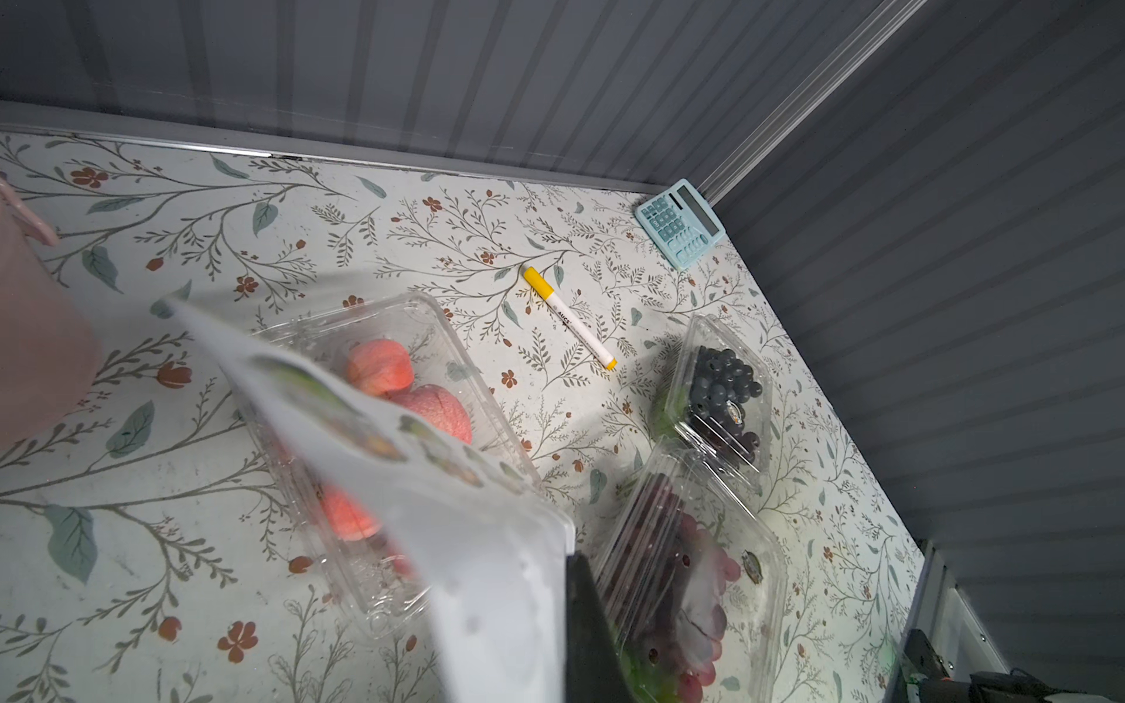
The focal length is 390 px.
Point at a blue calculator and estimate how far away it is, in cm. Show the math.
Location: (677, 218)
Edges: (659, 194), (703, 253)
Apparent size = sqrt((703 - 659)^2 + (253 - 194)^2) = 74 px
Physical size: about 11.8 cm
Depth = focal length * physical size / apparent size = 390 * 11.8 / 74 = 62.2 cm
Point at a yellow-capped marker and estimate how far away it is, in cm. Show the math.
Location: (533, 276)
Edges: (526, 269), (613, 368)
Apparent size = sqrt((613 - 526)^2 + (368 - 269)^2) = 132 px
Physical size: about 14.1 cm
Depth = focal length * physical size / apparent size = 390 * 14.1 / 132 = 41.7 cm
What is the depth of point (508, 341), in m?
0.391
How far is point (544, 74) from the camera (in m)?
0.452
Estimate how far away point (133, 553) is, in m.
0.205
